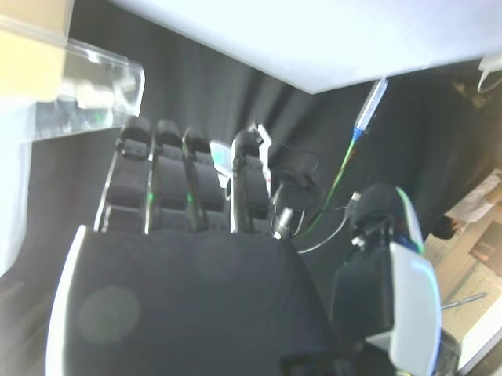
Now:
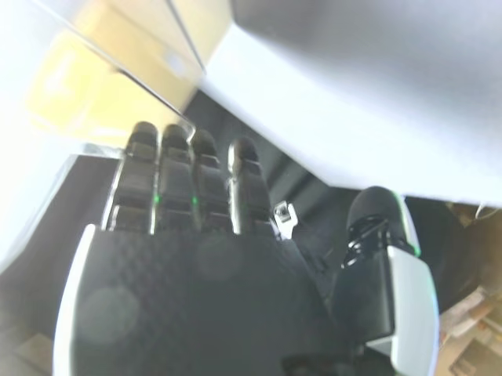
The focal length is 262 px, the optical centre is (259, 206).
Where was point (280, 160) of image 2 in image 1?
[254, 74]
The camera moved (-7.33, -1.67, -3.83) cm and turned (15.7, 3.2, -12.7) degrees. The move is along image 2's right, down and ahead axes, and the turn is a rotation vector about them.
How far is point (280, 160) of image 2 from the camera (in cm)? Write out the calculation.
Match in image 1: (254, 74)
Lens distortion: small
Corrected for the turn = (254, 74) rotated by (-15.7, -3.2, 12.7) degrees = (260, 155)
Parallax in x = 260 - 280 = -20 px
Pixels from centre = 260 - 259 = 1 px
Depth = (focal length × move right - pixels from centre × move ahead) / parallax = (262 × (-7.33) - 1 × (-3.83)) / (-20) = (-1920.46 - (-3.83)) / (-20) = -1916.63 / (-20) = 95.8 cm
